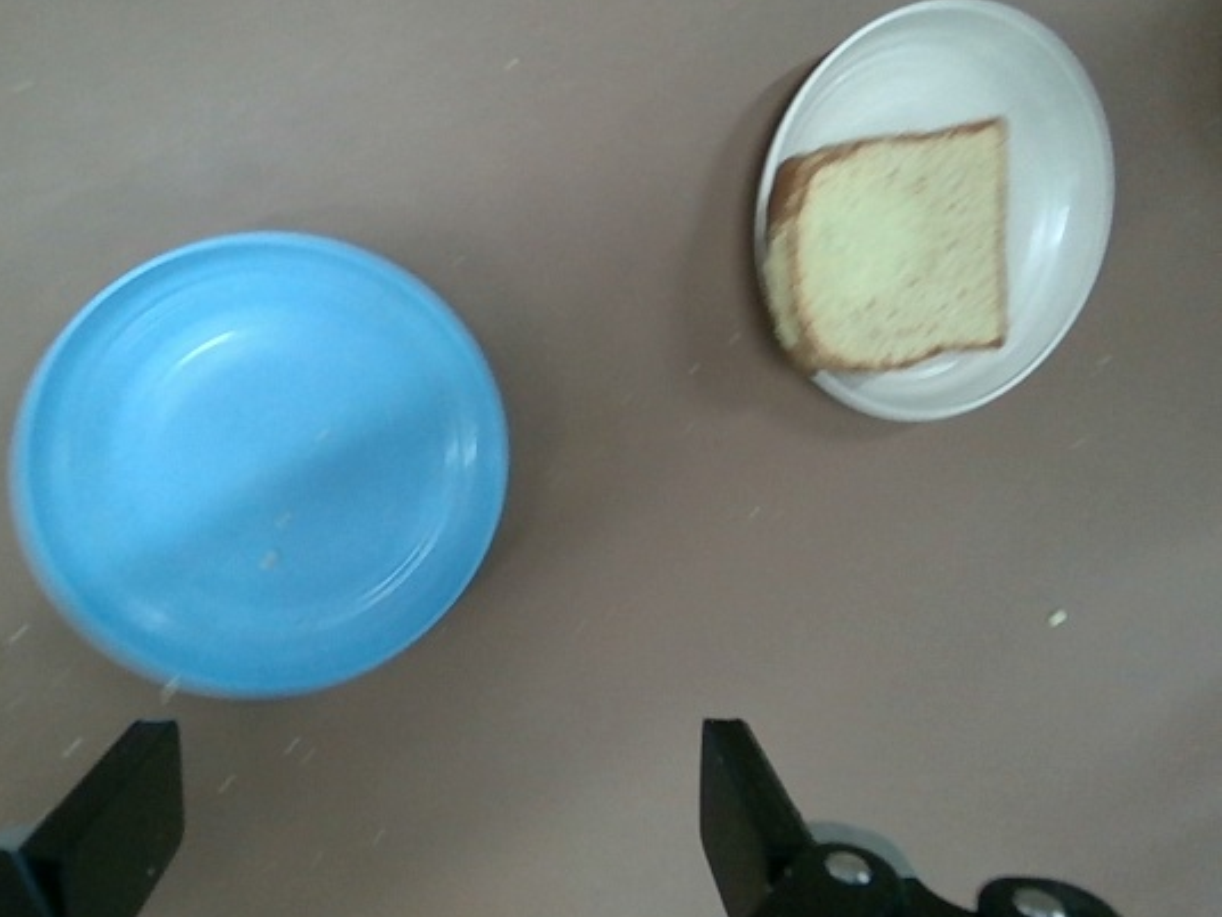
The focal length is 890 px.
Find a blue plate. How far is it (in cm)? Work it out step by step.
Location: (261, 441)
Edges: (87, 637), (432, 292)
Size in pixels = sqrt((432 - 87)^2 + (637 - 292)^2) = 488 px
Actual size: about 20.1 cm
Depth = focal length * actual size / size in pixels = 890 * 20.1 / 488 = 36.7 cm
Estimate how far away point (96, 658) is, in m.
0.391
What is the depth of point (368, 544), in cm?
40.2
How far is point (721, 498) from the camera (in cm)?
45.0
